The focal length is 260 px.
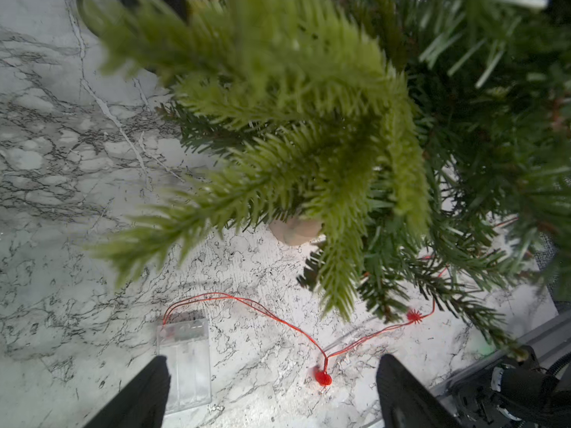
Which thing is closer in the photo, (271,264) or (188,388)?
(188,388)

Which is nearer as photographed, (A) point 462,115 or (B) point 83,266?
(A) point 462,115

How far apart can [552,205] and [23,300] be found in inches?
14.75

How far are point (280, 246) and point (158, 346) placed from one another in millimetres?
175

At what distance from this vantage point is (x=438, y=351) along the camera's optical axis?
39.3cm

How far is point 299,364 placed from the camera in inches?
12.07

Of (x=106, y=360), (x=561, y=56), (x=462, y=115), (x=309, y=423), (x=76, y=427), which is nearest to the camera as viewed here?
(x=76, y=427)

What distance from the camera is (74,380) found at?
0.220m

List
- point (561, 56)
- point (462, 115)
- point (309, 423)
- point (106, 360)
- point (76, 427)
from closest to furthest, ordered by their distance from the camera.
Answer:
point (76, 427) < point (561, 56) < point (462, 115) < point (106, 360) < point (309, 423)

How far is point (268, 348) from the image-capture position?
0.298 m

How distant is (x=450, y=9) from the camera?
3.49 inches

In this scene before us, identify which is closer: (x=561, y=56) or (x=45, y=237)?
(x=561, y=56)

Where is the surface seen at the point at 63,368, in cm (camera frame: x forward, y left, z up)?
(21.9, 20.7, -13.5)

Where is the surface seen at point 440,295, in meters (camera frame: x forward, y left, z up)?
(0.163, -0.094, -0.047)

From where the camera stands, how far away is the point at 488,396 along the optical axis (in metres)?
0.389

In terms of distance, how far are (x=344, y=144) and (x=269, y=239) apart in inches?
9.91

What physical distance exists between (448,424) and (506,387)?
1.540 ft

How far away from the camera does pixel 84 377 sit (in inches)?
8.79

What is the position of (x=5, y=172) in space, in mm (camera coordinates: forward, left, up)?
(242, 285, 40)

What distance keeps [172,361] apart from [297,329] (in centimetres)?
14.7

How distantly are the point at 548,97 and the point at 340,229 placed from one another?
0.089 meters

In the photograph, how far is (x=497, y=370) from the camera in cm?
40.5

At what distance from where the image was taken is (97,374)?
228 mm
